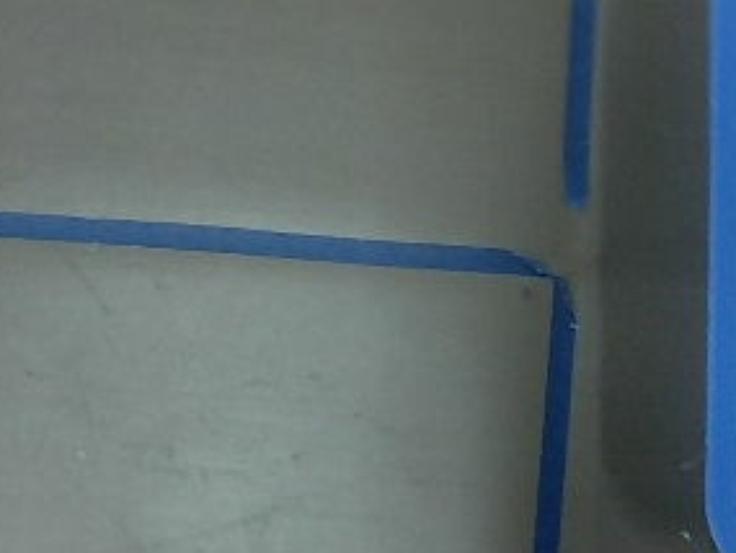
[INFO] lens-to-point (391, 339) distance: 46.1 cm
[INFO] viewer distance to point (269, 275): 46.2 cm
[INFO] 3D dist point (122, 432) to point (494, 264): 15.8 cm
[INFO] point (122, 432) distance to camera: 47.3 cm
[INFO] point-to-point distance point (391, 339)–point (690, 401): 11.7 cm
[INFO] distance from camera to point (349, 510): 46.9 cm
